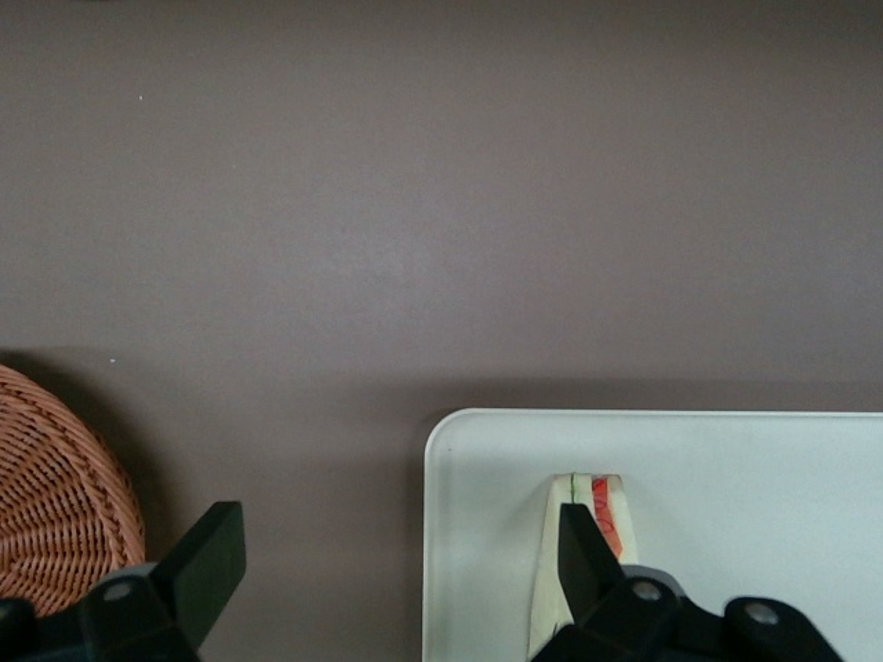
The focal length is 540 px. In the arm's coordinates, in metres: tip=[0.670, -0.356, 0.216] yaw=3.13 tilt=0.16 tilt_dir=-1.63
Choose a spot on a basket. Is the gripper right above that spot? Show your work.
Basket: at (55, 512)
Spot straight below the gripper: (424, 409)
Gap right in the picture ~ -0.249 m
Gap up in the picture ~ -0.066 m
Picture right, in the arm's axes = (cos(yaw), sin(yaw)) = (cos(3.13), sin(3.13)) = (-1.000, 0.012)
Picture up, in the arm's axes = (-sin(yaw), cos(yaw)) = (-0.012, -1.000)
Move = gap right * picture right + gap up * picture up = -0.249 * (-1.000, 0.012) + (-0.066) * (-0.012, -1.000) = (0.250, 0.063) m
Goal = tip + move = (0.670, -0.356) + (0.250, 0.063) = (0.920, -0.293) m
Length of the move = sqrt(0.250**2 + 0.063**2) = 0.258 m
Lined up (within 0.02 m)? 0.258 >= 0.02, so no
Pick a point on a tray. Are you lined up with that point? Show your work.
Tray: at (730, 483)
Spot straight below the gripper: (424, 409)
Gap right in the picture ~ 0.218 m
Gap up in the picture ~ -0.055 m
Picture right, in the arm's axes = (cos(yaw), sin(yaw)) = (cos(3.13), sin(3.13)) = (-1.000, 0.012)
Picture up, in the arm's axes = (-sin(yaw), cos(yaw)) = (-0.012, -1.000)
Move = gap right * picture right + gap up * picture up = 0.218 * (-1.000, 0.012) + (-0.055) * (-0.012, -1.000) = (-0.217, 0.058) m
Goal = tip + move = (0.670, -0.356) + (-0.217, 0.058) = (0.453, -0.298) m
Length of the move = sqrt((-0.217)**2 + 0.058**2) = 0.225 m
Lined up (within 0.02 m)? 0.225 >= 0.02, so no
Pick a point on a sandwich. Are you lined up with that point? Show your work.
Sandwich: at (609, 494)
Spot straight below the gripper: (424, 409)
Gap right in the picture ~ 0.127 m
Gap up in the picture ~ -0.059 m
Picture right, in the arm's axes = (cos(yaw), sin(yaw)) = (cos(3.13), sin(3.13)) = (-1.000, 0.012)
Picture up, in the arm's axes = (-sin(yaw), cos(yaw)) = (-0.012, -1.000)
Move = gap right * picture right + gap up * picture up = 0.127 * (-1.000, 0.012) + (-0.059) * (-0.012, -1.000) = (-0.126, 0.061) m
Goal = tip + move = (0.670, -0.356) + (-0.126, 0.061) = (0.544, -0.295) m
Length of the move = sqrt((-0.126)**2 + 0.061**2) = 0.140 m
Lined up (within 0.02 m)? 0.140 >= 0.02, so no
